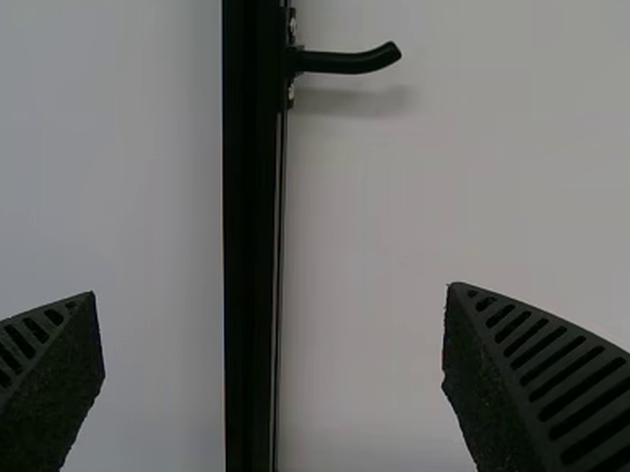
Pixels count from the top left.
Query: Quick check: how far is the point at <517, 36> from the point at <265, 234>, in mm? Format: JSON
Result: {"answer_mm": 236}
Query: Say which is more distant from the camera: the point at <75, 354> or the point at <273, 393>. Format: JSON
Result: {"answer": "point at <273, 393>"}
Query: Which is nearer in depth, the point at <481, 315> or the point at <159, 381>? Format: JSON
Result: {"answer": "point at <481, 315>"}
